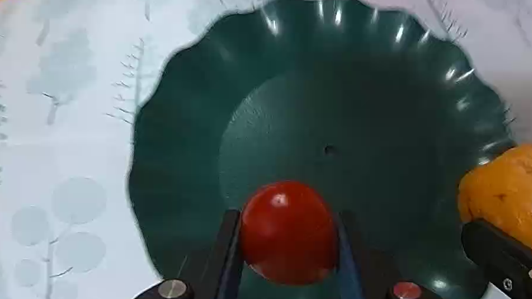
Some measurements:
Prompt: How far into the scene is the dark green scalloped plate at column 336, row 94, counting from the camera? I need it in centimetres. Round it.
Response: The z-distance from the camera to the dark green scalloped plate at column 336, row 94 is 24 cm.

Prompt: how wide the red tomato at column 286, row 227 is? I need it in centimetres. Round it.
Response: The red tomato at column 286, row 227 has a width of 3 cm.

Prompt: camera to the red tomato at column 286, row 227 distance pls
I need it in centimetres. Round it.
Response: Looking through the camera, the red tomato at column 286, row 227 is about 11 cm away.

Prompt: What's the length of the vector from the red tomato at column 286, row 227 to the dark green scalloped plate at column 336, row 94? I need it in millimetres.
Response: The dark green scalloped plate at column 336, row 94 lies at a distance from the red tomato at column 286, row 227 of about 148 mm.

